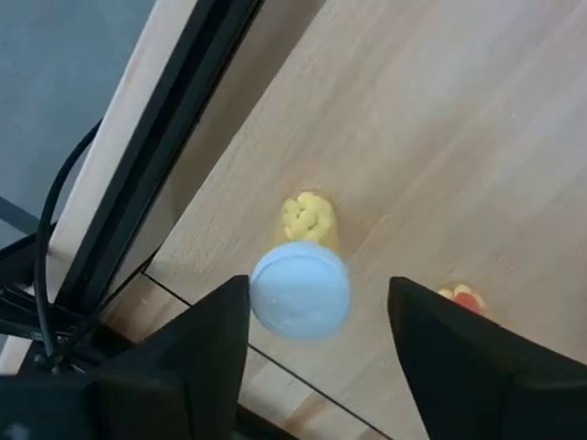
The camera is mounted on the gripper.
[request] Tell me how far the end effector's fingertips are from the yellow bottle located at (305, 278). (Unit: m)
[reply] 0.014 meters
